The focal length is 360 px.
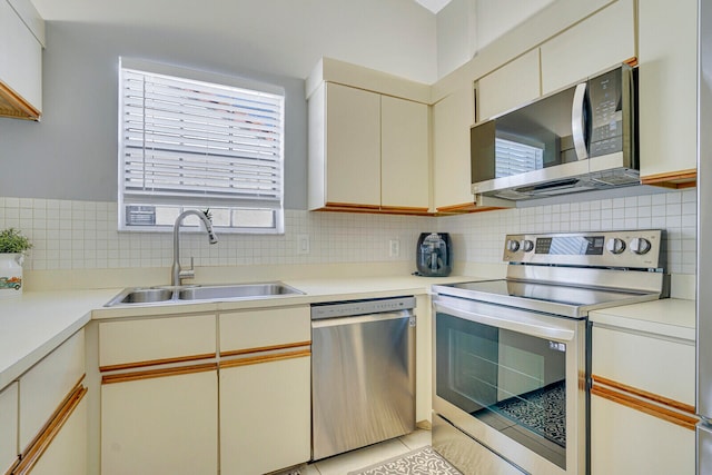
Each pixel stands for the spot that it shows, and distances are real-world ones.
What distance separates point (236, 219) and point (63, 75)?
107 centimetres

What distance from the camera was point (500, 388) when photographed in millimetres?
1519

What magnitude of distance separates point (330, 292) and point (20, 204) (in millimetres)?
1519

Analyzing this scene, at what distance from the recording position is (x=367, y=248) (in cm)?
247

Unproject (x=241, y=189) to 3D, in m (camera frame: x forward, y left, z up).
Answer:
(2.18, 0.69, 0.29)

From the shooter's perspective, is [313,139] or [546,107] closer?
[546,107]

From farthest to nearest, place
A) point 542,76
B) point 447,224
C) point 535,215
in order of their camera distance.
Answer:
point 447,224
point 535,215
point 542,76

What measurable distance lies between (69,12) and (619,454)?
2.95m

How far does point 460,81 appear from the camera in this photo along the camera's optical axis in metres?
2.10

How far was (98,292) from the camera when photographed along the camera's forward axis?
1.71 m

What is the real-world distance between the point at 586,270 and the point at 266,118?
195 cm

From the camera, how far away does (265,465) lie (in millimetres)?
1541

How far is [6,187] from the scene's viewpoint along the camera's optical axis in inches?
65.8

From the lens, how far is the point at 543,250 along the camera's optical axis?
1.88 meters

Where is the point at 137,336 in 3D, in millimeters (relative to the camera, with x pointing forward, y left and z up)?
(1326, 809, -366)

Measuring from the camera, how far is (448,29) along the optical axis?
106 inches

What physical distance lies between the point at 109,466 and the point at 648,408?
181cm

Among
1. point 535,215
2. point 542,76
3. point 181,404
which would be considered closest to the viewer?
point 181,404

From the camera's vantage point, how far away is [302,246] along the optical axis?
2273 mm

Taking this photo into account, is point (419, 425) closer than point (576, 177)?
No

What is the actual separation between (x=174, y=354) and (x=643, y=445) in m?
1.60

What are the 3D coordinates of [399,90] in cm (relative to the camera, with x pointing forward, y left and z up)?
(223, -27, 92)

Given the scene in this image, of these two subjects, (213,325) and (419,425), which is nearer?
(213,325)
